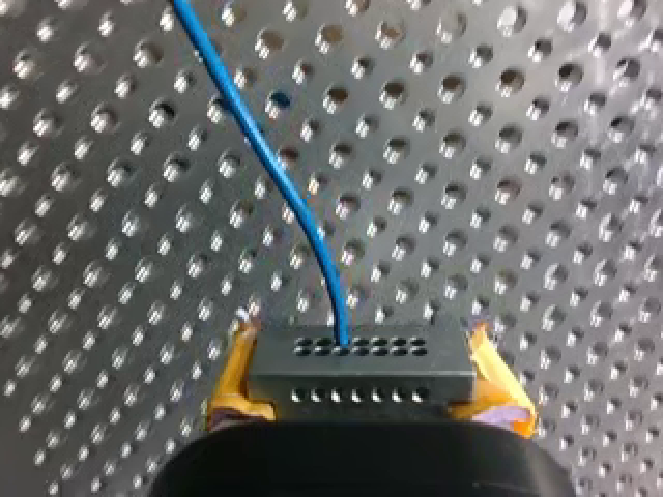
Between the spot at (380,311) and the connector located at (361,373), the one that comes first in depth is the connector located at (361,373).
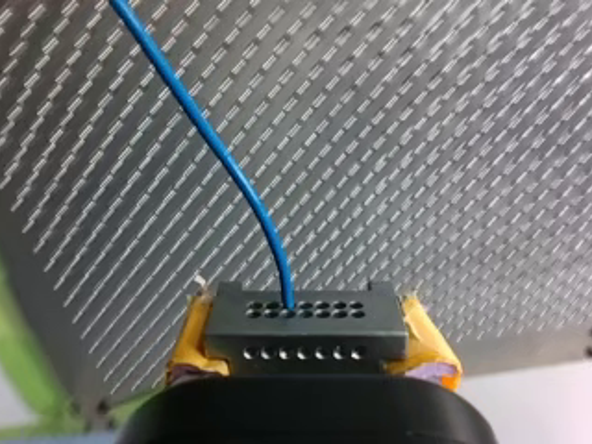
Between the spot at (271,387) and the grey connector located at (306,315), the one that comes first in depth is the spot at (271,387).
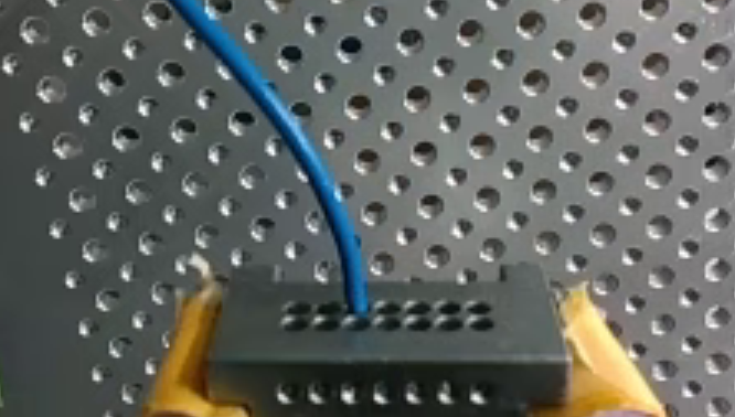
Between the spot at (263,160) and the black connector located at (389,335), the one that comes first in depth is the black connector located at (389,335).
